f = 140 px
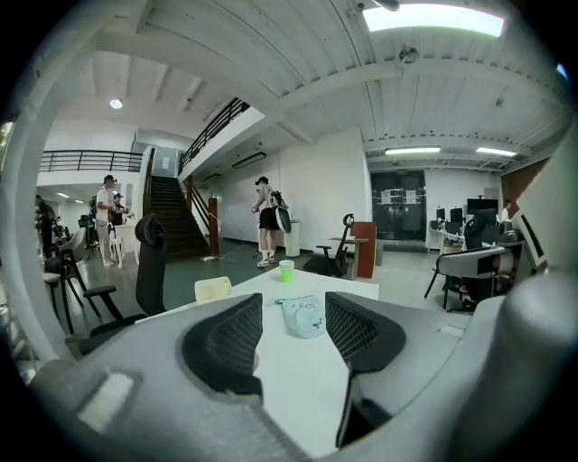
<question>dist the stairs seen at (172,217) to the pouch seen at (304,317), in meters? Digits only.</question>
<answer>4.28</answer>
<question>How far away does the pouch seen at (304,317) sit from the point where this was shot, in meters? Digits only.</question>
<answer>0.32</answer>
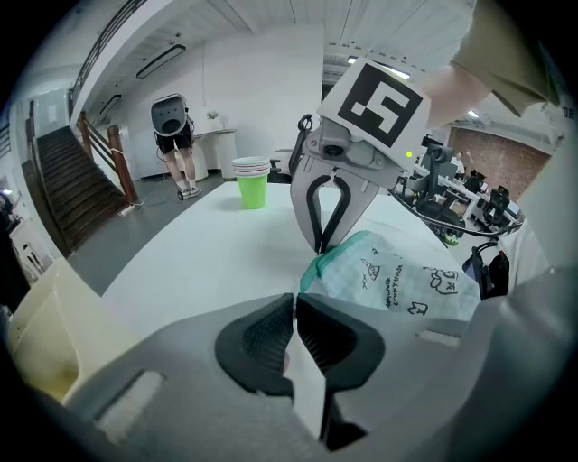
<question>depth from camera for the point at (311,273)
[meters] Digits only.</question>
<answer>0.14</answer>
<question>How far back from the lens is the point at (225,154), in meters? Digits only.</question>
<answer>1.78</answer>
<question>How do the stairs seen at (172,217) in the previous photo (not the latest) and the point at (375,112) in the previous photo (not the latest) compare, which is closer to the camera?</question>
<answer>point at (375,112) in the previous photo (not the latest)</answer>
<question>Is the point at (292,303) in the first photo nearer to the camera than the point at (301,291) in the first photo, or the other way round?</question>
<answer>point at (292,303) in the first photo</answer>
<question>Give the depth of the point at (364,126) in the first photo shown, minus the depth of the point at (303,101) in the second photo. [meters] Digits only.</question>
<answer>0.52</answer>
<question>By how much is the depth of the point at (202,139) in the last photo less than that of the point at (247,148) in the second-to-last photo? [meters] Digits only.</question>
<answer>1.13</answer>
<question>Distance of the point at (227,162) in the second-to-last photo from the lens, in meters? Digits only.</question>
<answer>3.63</answer>
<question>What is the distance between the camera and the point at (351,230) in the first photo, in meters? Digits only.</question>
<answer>2.30</answer>
